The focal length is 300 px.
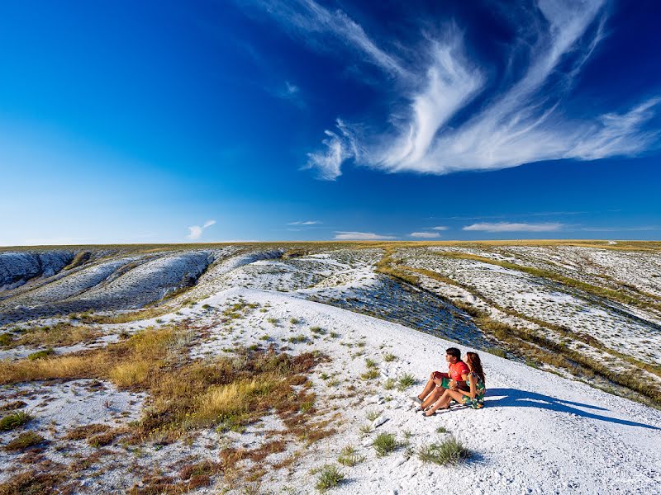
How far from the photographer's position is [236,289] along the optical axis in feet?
87.8

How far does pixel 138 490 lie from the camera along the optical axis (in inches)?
270

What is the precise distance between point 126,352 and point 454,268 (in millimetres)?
42384

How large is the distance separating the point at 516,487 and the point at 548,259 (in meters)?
67.8

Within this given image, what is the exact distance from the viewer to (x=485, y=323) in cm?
2634

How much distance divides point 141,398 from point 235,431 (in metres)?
4.57

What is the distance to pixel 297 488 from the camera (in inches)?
254

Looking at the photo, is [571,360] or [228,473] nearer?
[228,473]

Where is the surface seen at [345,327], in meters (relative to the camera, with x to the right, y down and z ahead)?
(0.90, 4.71, 17.63)

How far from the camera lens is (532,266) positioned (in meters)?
52.9

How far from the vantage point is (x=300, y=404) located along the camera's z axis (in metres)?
10.8

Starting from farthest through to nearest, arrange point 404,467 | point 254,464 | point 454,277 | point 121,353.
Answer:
point 454,277
point 121,353
point 254,464
point 404,467

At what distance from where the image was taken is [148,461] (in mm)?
7886

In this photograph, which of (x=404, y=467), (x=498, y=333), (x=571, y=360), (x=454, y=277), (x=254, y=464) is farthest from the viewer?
(x=454, y=277)

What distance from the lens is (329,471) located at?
21.4ft

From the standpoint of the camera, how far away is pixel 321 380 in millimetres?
12707

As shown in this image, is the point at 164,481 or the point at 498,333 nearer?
the point at 164,481

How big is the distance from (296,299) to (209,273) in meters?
37.2

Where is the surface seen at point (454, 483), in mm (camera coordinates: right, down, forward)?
(2320, 4406, 5653)

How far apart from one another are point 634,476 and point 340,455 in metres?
5.85

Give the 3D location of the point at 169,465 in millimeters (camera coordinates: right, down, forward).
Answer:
(-4070, 5562, 7728)

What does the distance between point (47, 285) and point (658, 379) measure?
75.2 m

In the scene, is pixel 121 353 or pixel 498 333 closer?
pixel 121 353
